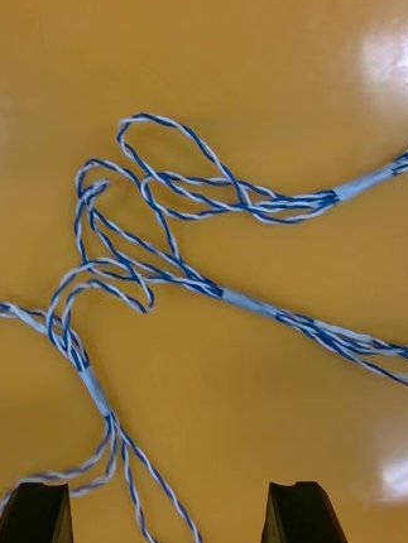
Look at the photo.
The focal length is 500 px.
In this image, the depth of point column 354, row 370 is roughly 0.186 metres.
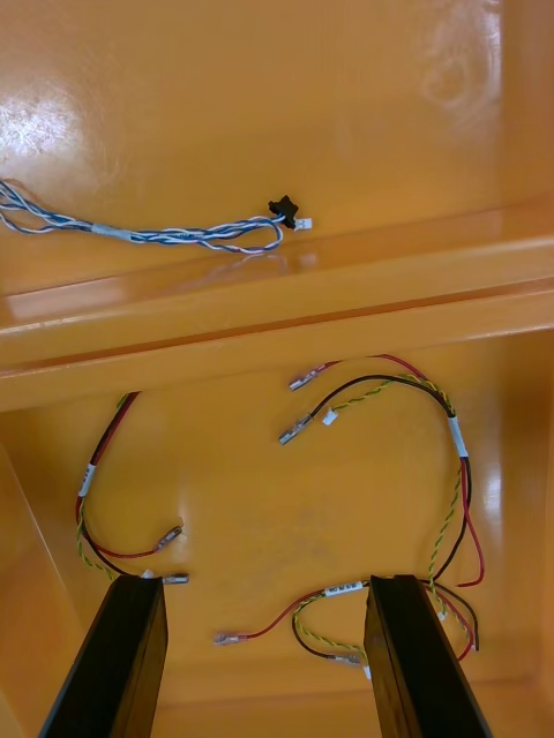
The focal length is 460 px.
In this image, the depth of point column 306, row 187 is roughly 0.203 metres.
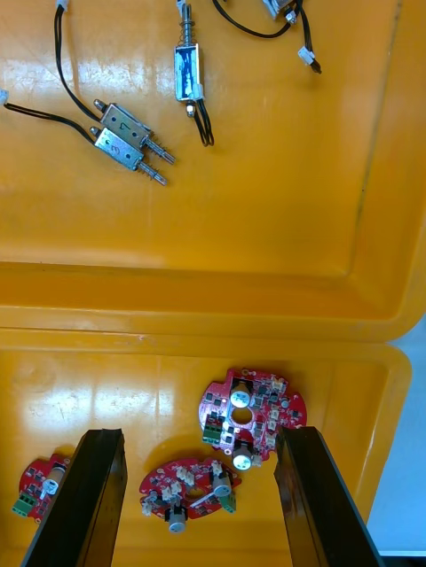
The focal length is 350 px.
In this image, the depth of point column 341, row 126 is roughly 0.233 metres.
